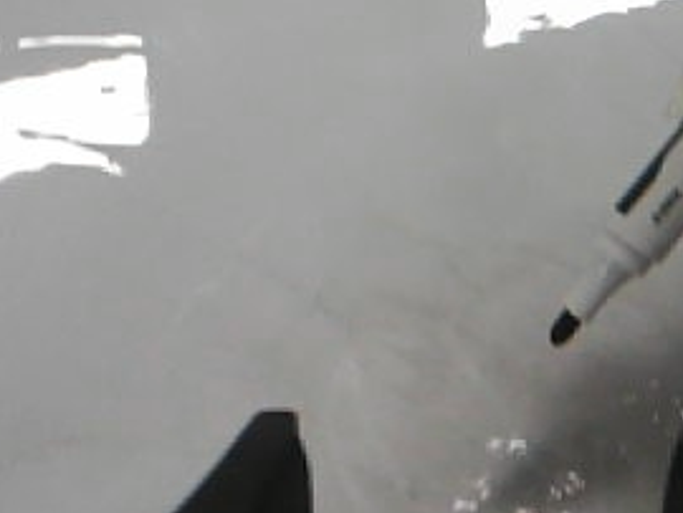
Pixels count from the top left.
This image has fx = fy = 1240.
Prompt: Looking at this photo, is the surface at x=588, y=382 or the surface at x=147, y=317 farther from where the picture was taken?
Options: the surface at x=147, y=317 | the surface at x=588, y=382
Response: the surface at x=588, y=382

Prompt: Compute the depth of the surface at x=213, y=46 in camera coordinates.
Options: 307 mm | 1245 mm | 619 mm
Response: 307 mm

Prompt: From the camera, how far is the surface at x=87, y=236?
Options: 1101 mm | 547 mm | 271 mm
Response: 271 mm

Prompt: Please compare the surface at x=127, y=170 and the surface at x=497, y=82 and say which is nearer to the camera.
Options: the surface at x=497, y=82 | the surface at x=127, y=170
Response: the surface at x=127, y=170

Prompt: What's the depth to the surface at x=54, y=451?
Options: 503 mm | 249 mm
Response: 249 mm

